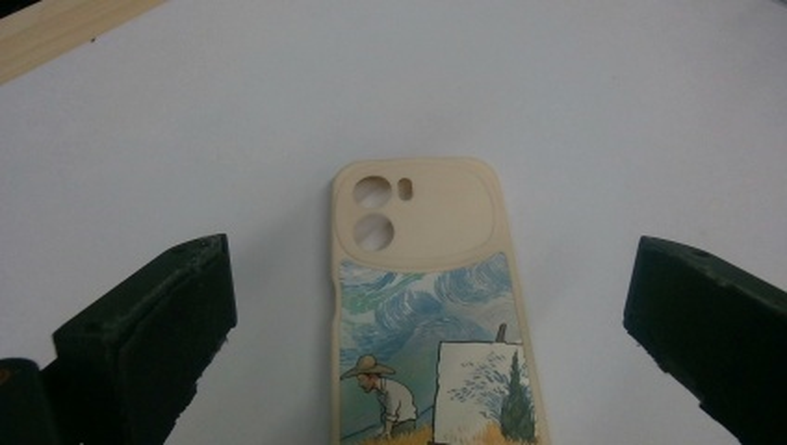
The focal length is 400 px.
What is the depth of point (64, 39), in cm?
25.5
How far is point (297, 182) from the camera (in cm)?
21.0
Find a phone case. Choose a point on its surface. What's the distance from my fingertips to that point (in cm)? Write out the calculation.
Where the fingertips would meet: pixel (428, 249), depth ≈ 11.4 cm
Phone case: pixel (435, 381), depth ≈ 16.1 cm
Forward = object depth - fingertip depth = 16.1 - 11.4 = 4.7 cm
Right of the fingertips ≈ 0.7 cm
Down from the fingertips ≈ 5.6 cm
Distance = sqrt(forward^2 + right^2 + down^2) = sqrt(4.7^2 + 0.7^2 + 5.6^2) = 7.3 cm
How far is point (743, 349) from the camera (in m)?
0.07
